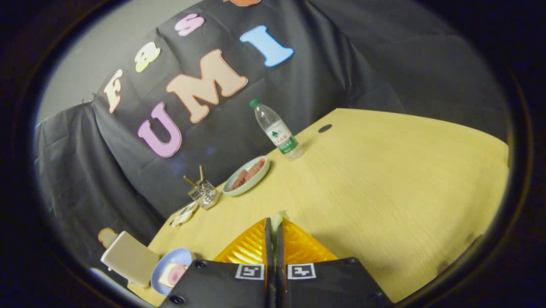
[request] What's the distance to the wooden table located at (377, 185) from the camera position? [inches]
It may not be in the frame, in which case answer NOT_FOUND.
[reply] Roughly 8.3 inches
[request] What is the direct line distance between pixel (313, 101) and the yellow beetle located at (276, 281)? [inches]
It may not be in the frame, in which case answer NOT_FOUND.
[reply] NOT_FOUND
